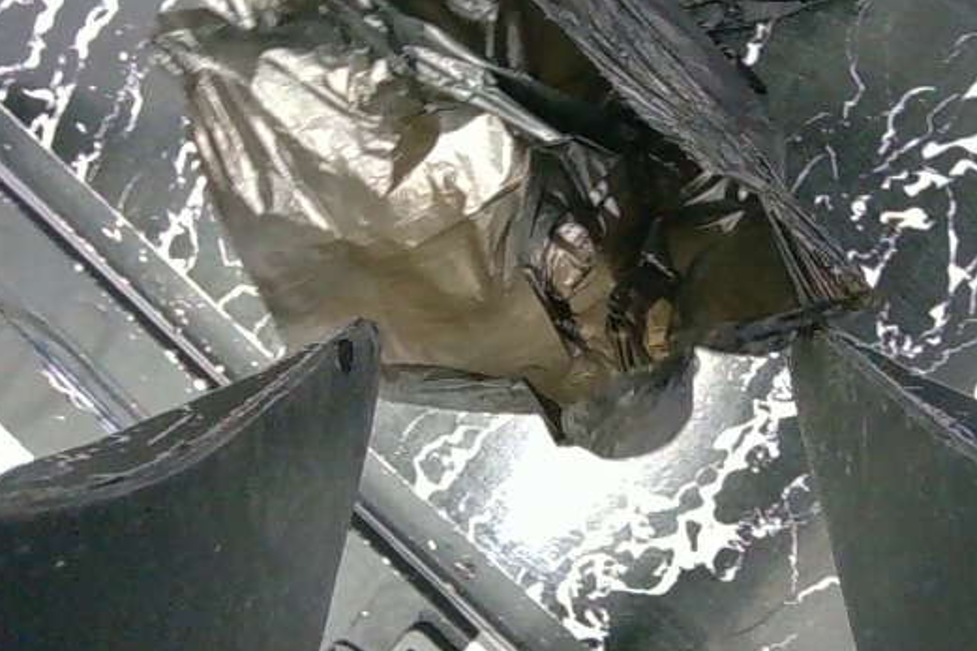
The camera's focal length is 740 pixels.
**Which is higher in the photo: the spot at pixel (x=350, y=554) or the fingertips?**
In the photo, the fingertips appear higher than the spot at pixel (x=350, y=554).

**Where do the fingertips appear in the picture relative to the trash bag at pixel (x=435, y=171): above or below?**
In the picture, the fingertips are below the trash bag at pixel (x=435, y=171).

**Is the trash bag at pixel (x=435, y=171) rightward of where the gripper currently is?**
no

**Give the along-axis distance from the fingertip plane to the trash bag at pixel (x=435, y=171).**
About 5 centimetres, forward only.

